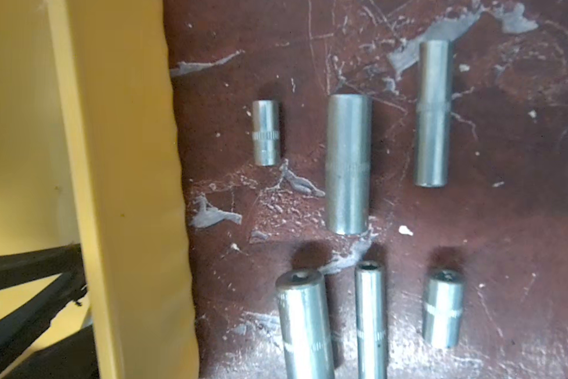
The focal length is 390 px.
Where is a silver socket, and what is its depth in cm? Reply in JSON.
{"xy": [299, 286], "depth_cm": 15.3}
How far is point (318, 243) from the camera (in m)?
0.168
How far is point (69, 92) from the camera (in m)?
0.108
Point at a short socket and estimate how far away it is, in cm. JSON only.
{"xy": [264, 109], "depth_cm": 15.5}
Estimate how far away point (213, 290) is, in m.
0.184
